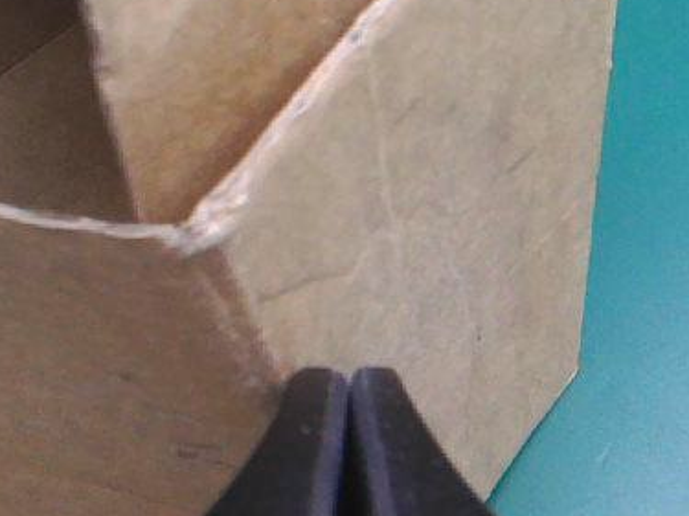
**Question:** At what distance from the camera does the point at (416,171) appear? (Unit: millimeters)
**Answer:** Close to 142 mm.

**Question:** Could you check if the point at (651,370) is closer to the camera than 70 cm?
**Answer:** yes

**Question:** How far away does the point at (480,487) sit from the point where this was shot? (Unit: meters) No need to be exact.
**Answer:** About 0.25 m from the camera.

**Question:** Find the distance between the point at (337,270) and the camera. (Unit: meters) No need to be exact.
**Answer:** Around 0.13 m.

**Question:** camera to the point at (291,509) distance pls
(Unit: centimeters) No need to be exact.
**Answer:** I'd estimate 9 cm.

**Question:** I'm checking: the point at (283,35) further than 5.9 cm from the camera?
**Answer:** yes

